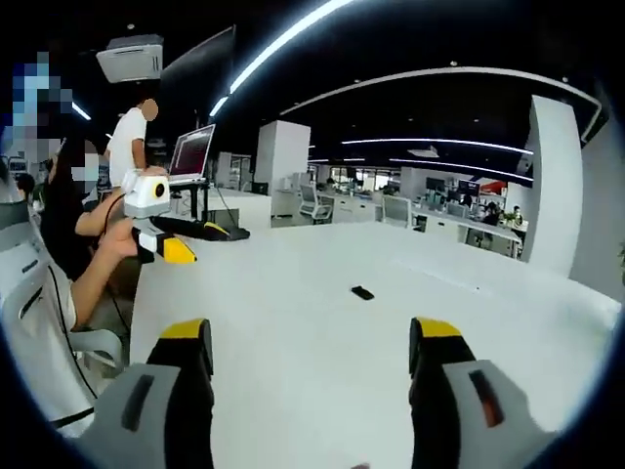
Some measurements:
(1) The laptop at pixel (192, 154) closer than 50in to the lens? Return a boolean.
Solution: True
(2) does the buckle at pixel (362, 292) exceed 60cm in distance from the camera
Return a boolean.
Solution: False
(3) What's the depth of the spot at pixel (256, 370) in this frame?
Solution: Close to 17.1cm.
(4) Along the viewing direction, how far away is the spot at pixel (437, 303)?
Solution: About 31.2cm from the camera.
